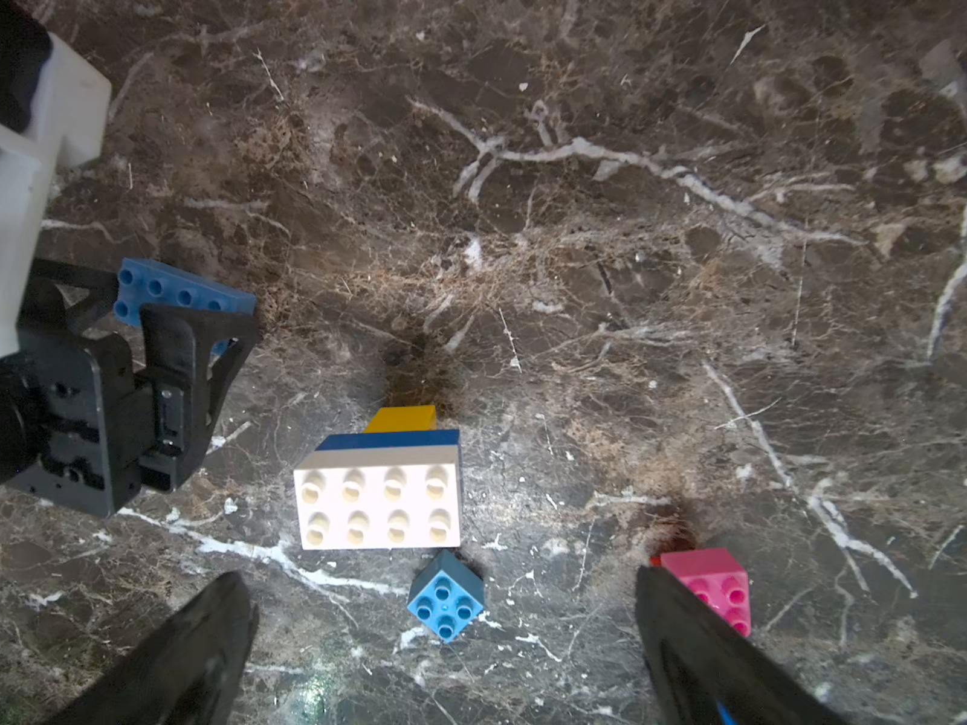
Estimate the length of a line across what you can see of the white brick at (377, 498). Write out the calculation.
Physical span: about 6.3 cm
Opposite edges: (296, 501), (460, 495)
Span in pixels = sqrt((460 - 296)^2 + (501 - 495)^2) = 164 px
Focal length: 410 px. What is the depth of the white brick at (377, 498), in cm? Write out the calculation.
Depth = focal length * physical span / span in pixels = 410 * 6.3 / 164 = 15.8 cm
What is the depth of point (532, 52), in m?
0.20
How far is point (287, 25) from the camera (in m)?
0.20
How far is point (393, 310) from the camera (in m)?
0.22
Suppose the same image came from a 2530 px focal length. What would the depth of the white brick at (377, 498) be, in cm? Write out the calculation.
Depth = focal length * physical span / span in pixels = 2530 * 6.3 / 164 = 97.2 cm
